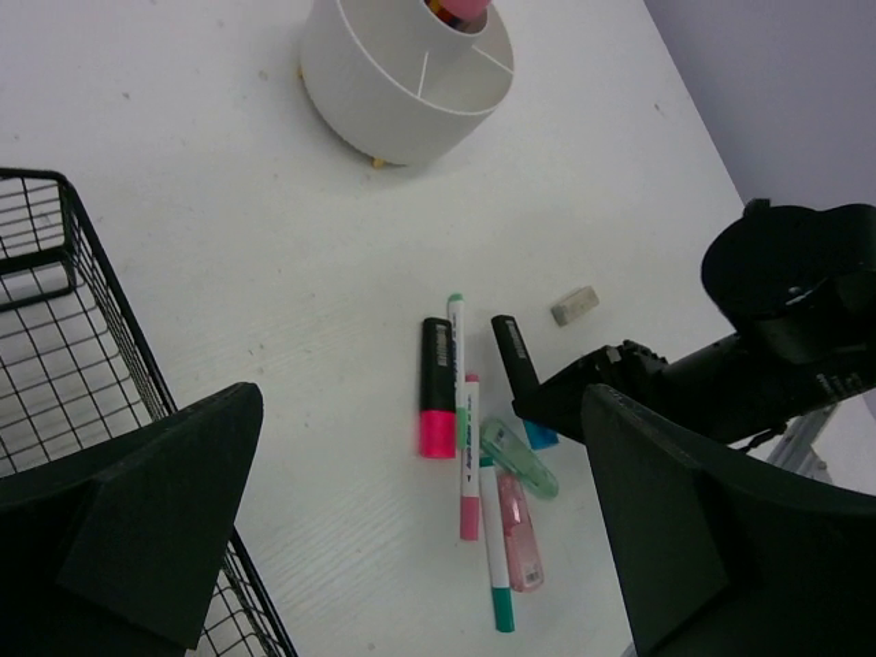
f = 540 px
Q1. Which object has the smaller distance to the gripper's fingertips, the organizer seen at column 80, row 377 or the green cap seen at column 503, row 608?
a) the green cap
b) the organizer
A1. b

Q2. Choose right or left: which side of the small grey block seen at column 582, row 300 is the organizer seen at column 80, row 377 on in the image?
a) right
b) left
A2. b

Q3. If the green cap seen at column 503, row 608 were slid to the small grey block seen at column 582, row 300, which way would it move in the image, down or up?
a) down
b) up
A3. b

